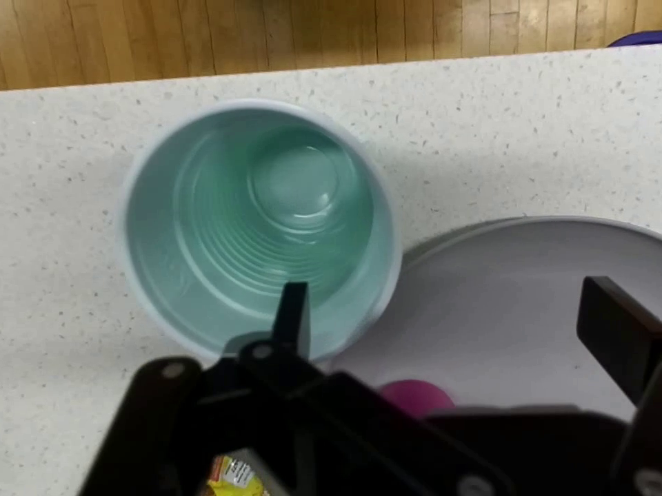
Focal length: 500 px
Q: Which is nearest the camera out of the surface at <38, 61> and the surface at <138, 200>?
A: the surface at <138, 200>
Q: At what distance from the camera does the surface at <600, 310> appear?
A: 14.4 centimetres
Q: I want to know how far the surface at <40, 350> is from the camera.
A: 32.1 centimetres
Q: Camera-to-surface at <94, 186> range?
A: 28.5 centimetres
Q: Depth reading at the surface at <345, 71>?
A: 25.7 centimetres
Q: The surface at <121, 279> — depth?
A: 30.2 centimetres
